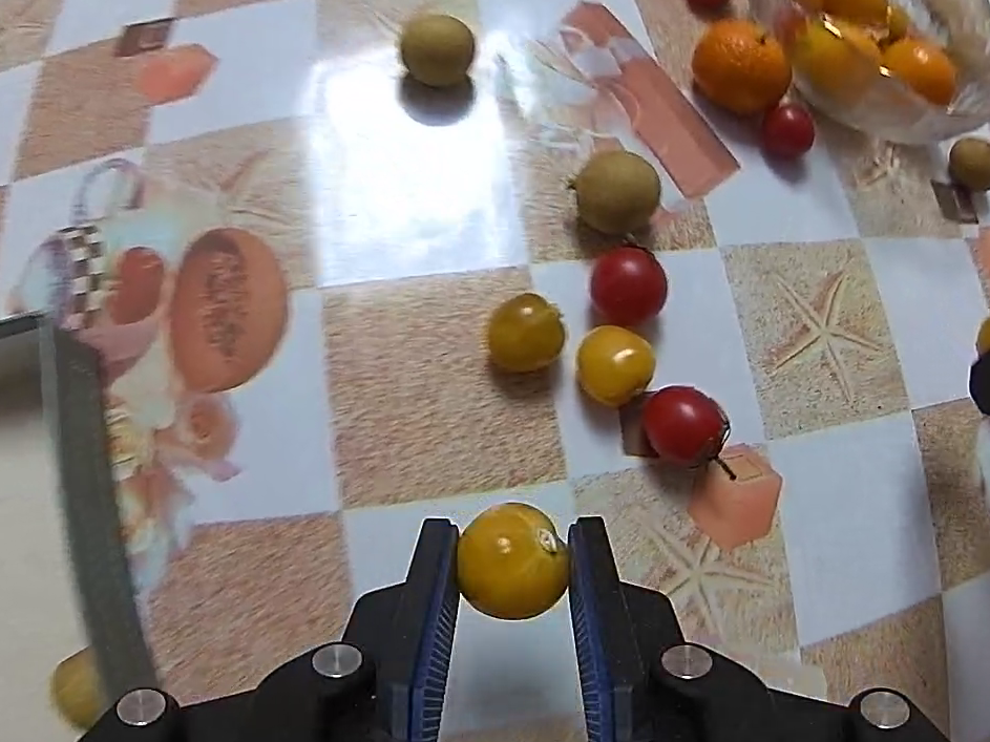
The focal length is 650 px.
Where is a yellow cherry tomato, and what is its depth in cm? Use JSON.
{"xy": [511, 559], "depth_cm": 10.7}
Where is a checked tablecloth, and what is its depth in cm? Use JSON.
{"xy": [404, 389], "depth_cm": 18.0}
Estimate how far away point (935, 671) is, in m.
0.172
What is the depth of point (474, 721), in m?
0.158
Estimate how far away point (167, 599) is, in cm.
15.7
